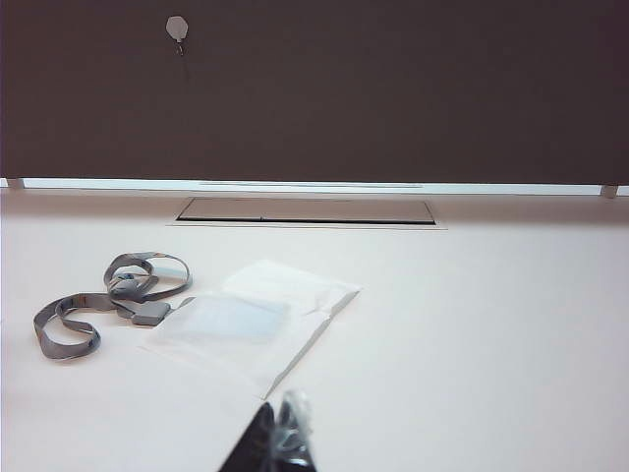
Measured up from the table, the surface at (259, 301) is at 0.000 metres.
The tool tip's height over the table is 0.174 metres.
